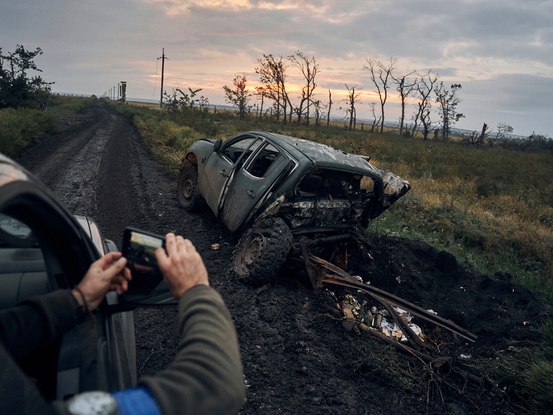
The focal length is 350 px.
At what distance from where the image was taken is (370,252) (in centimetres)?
571

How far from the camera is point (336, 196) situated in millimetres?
5015

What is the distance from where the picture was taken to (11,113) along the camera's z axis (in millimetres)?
15939

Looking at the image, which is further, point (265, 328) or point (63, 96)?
point (63, 96)

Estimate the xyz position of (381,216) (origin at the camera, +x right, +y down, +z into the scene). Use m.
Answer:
(2.45, 0.21, 8.04)

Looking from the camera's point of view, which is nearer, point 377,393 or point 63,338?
point 63,338

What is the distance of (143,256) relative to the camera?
4.57ft

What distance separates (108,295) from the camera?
1.48 metres

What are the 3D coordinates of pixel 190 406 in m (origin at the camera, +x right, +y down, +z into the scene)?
(-0.21, 0.49, 0.85)

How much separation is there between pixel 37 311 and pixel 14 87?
25578 mm

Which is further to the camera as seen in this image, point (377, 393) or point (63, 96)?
point (63, 96)

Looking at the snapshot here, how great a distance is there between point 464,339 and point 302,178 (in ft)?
8.97

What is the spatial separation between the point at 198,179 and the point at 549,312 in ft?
18.6

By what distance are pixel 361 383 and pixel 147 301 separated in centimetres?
247

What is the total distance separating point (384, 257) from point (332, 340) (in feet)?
7.76

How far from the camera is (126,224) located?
569 cm

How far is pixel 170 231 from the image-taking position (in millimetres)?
5733

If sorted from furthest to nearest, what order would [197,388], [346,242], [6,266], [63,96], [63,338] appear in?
[63,96], [346,242], [6,266], [63,338], [197,388]

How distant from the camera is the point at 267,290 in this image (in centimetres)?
433

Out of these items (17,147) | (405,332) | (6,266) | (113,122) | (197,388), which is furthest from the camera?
(113,122)

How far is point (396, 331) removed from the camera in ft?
13.5

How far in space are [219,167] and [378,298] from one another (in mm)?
3232

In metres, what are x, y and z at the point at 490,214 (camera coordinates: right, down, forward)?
(5.41, 0.18, 8.67)
